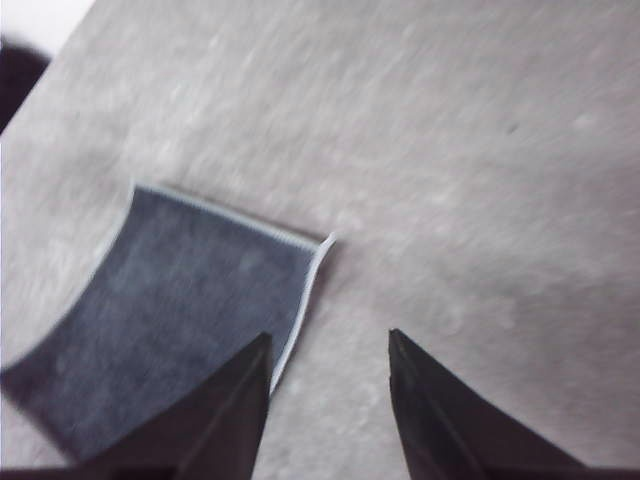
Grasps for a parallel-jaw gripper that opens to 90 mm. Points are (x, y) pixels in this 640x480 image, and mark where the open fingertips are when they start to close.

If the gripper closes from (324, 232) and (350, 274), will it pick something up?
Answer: Yes

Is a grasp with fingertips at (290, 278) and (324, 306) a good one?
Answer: No

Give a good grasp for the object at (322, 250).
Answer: [[305, 253], [344, 272]]

